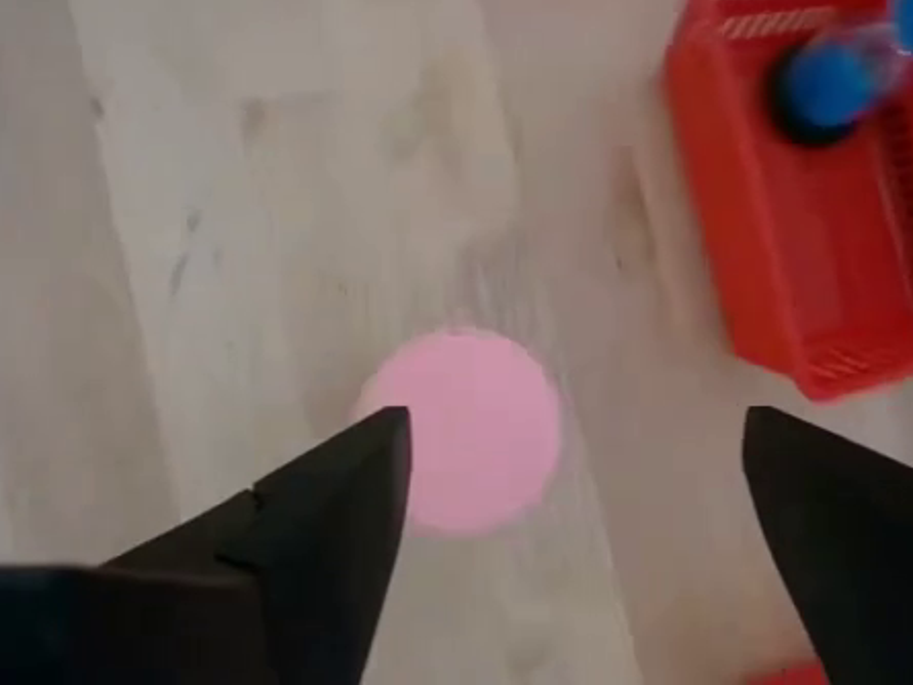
Looking at this frame, should the TCP go left to align with the red bin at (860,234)? Answer yes or no.
no

If the gripper moves 0.09 meters in the direction it points, is it still short of the red bin, or not? Answer yes or no.
yes

